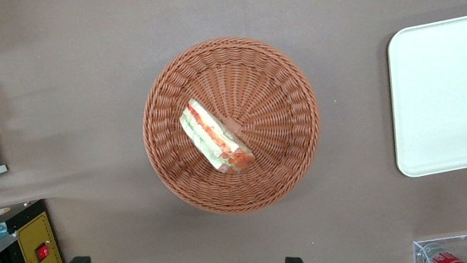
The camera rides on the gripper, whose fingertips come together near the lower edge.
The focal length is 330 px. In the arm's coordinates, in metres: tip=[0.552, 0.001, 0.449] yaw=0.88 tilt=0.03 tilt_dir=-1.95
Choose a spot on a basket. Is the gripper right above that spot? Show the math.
Basket: at (281, 77)
Spot straight below the gripper: (212, 154)
Error right in the image ≈ 0.115 m
Error up in the image ≈ 0.114 m
Image right, in the arm's axes = (cos(yaw), sin(yaw)) = (cos(0.88), sin(0.88)) = (0.637, 0.771)
Image up, in the arm's axes = (-sin(yaw), cos(yaw)) = (-0.771, 0.637)
Move = error right × image right + error up × image up = 0.115 × (0.637, 0.771) + 0.114 × (-0.771, 0.637) = (-0.015, 0.161) m
Target = tip + move = (0.552, 0.001) + (-0.015, 0.161) = (0.537, 0.162) m
Distance to move = √((-0.015)² + 0.161²) = 0.162 m
Lined up (within 0.02 m)? 0.162 ≥ 0.02, so no
